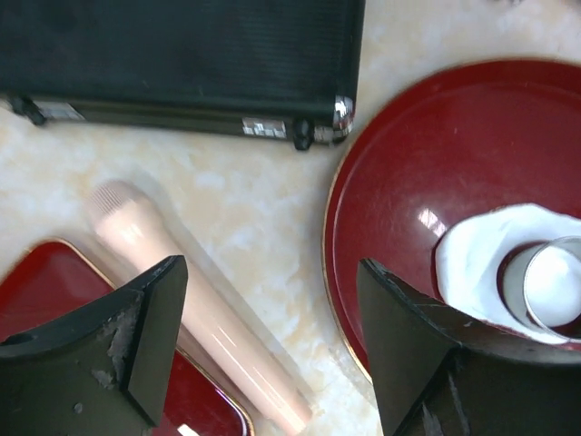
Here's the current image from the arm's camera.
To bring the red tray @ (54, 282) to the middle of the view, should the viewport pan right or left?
left
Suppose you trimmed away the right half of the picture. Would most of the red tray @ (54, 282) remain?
yes
